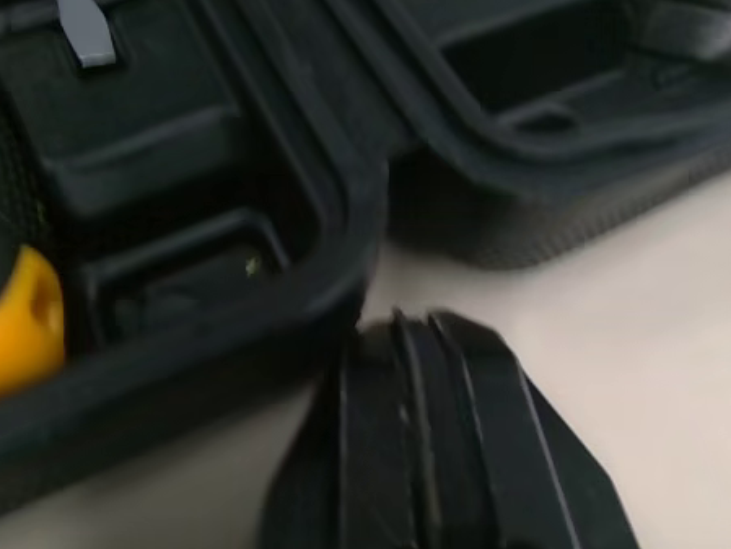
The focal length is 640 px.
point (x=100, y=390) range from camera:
6.7 cm
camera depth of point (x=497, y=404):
6.6 cm
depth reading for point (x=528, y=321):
10.2 cm
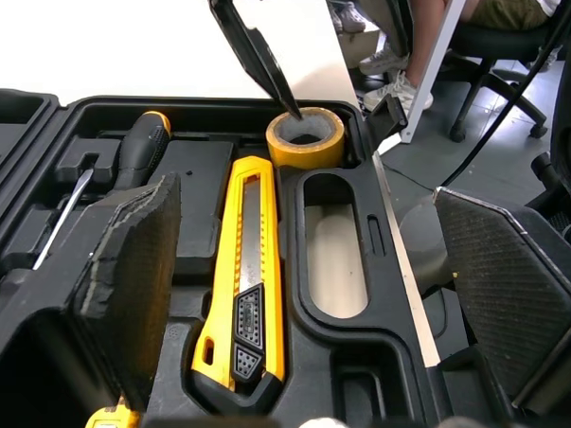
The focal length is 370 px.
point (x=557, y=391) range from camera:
6.2 cm
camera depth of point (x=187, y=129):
25.9 cm
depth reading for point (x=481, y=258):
8.1 cm
